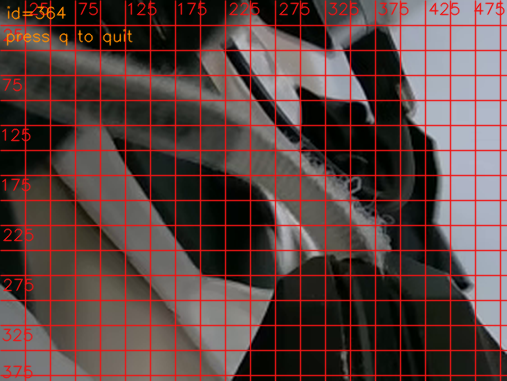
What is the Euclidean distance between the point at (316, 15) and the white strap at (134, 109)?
2.4 inches
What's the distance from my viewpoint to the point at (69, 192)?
11.3 inches
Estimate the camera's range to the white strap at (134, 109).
3.5 inches
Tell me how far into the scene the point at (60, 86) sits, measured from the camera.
3.5 inches
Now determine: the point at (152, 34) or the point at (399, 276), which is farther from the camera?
The point at (152, 34)
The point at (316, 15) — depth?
5.4 inches
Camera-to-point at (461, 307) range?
2.9 inches
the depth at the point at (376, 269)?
3.1 inches
